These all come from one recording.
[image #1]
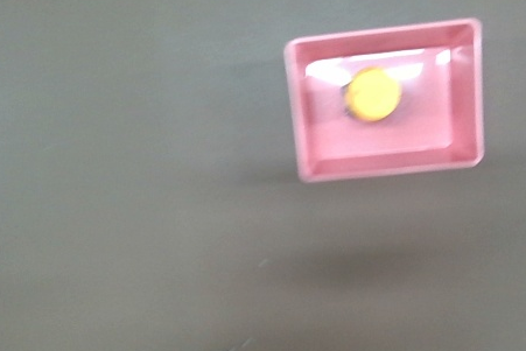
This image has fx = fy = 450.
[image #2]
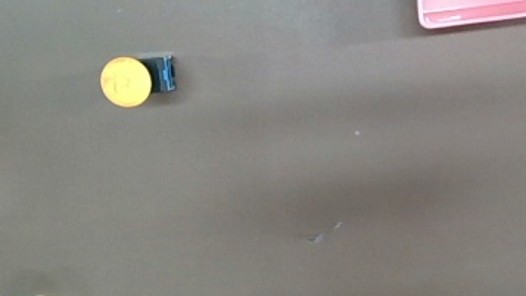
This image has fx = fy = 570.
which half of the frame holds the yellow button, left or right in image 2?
left
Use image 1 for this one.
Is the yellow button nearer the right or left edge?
right
